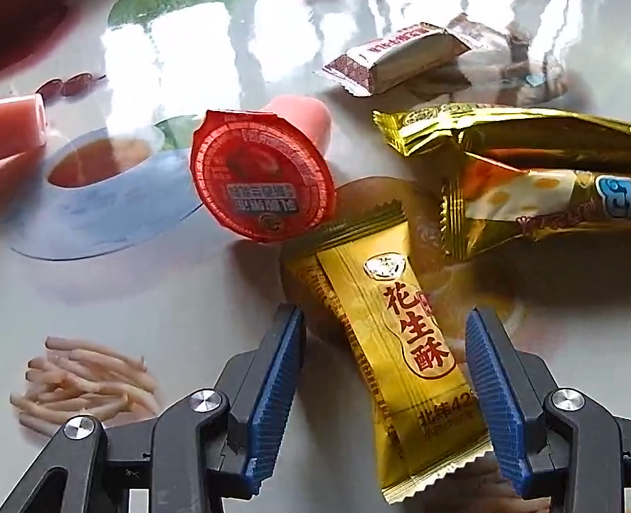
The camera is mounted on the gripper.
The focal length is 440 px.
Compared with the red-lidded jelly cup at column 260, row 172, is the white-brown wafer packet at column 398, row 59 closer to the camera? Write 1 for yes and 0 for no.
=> 0
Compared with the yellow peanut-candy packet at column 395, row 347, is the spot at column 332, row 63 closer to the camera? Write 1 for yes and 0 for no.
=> 0
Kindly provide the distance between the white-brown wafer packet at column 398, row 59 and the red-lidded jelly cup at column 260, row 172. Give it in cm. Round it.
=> It comes to 9 cm.
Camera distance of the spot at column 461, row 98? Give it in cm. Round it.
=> Looks like 18 cm.
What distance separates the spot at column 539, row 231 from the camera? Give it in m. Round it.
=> Close to 0.13 m.
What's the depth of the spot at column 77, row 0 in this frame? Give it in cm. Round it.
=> It's about 25 cm away.
